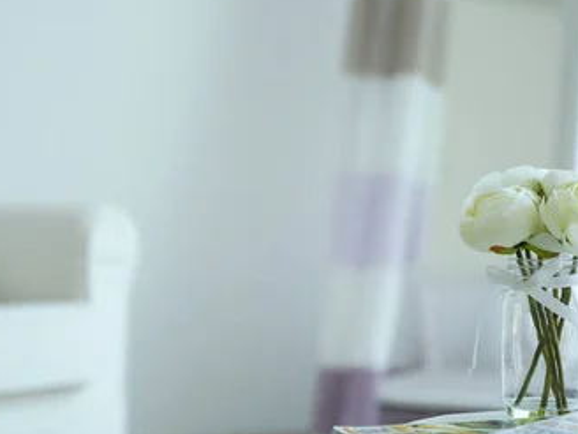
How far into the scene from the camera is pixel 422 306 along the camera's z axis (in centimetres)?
288

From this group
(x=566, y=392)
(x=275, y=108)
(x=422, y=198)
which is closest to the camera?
(x=566, y=392)

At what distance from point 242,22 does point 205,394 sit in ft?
3.17

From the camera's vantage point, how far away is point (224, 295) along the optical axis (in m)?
3.11

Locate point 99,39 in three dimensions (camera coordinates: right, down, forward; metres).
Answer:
(-0.47, -0.44, 2.96)

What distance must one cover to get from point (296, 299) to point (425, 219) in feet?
2.08

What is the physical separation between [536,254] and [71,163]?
6.10 feet

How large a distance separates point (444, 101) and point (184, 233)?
2.41ft

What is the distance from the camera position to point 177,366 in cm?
307

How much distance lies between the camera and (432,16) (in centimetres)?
263

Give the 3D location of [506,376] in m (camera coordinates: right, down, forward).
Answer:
(0.23, 0.17, 1.25)

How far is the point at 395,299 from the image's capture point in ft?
8.52

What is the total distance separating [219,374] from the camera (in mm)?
3117

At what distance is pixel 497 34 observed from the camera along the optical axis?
2.88 meters

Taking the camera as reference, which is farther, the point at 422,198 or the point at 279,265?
the point at 279,265

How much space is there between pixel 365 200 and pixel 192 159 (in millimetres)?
612

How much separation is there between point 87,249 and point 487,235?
114 cm

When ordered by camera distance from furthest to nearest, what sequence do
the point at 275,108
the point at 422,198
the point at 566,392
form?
1. the point at 275,108
2. the point at 422,198
3. the point at 566,392

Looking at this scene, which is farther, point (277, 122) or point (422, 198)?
point (277, 122)

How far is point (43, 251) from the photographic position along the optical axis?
2234 millimetres

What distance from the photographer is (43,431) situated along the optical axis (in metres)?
2.12

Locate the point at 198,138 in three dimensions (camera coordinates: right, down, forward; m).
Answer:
(-0.23, -0.20, 3.07)

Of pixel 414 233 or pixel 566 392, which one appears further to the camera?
pixel 414 233
